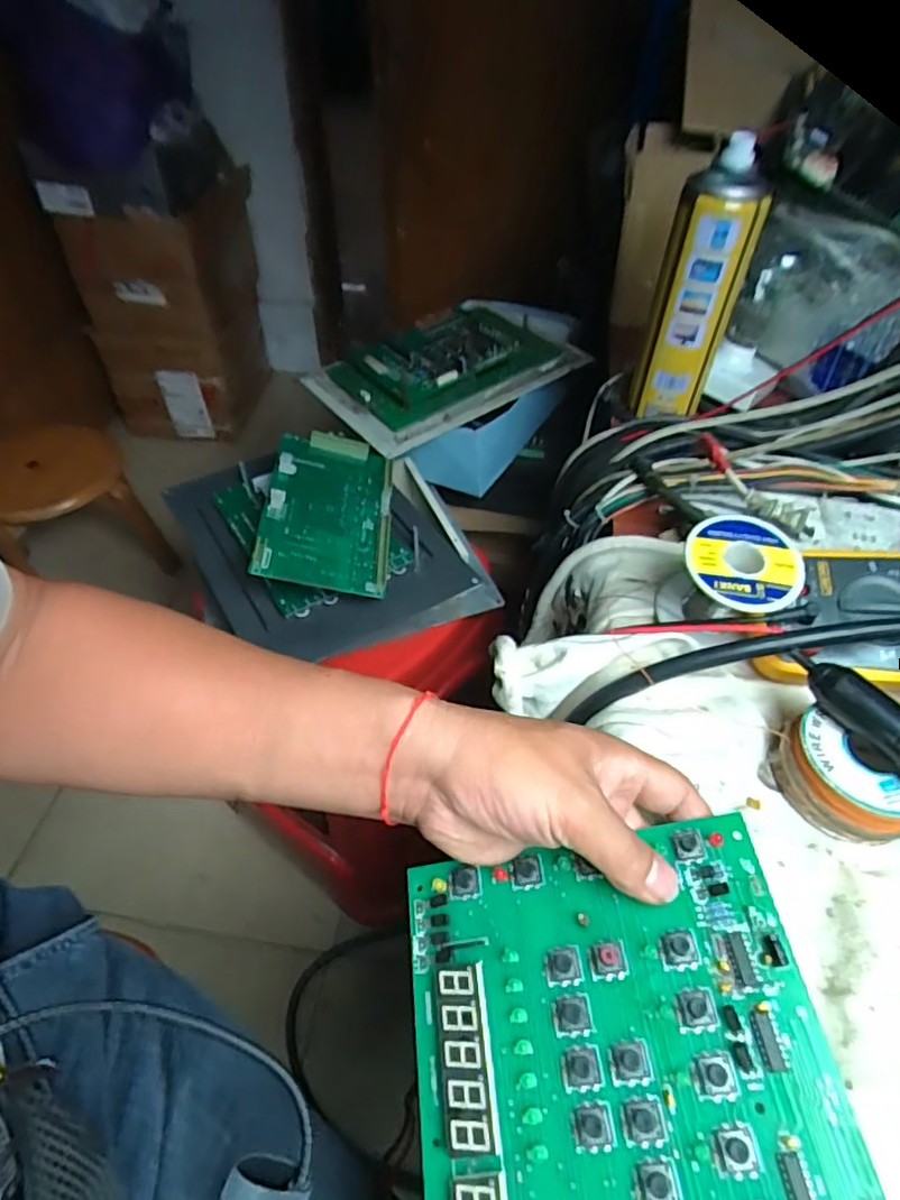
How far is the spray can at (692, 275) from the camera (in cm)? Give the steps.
Endpoints: (746, 130), (652, 416)
Physical span ≈ 25.4 cm
Span in pixels = √((746 − 652)² + (416 − 130)²) = 301 px
Focal length ≈ 640 px
Distance = focal length × physical span / span in pixels = 640 × 25.4 / 301 = 54.0 cm
